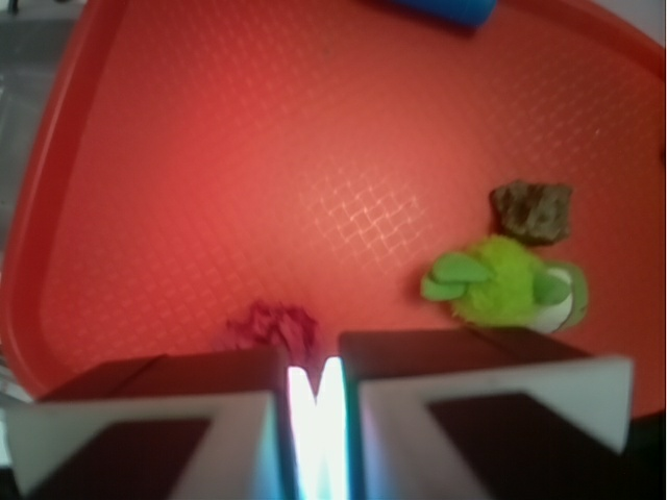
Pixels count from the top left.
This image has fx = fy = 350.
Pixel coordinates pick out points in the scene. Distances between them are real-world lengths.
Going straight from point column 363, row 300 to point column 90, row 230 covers 15.4 cm.
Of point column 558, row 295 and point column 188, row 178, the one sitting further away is point column 188, row 178.
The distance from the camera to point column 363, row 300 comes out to 17.9 cm.
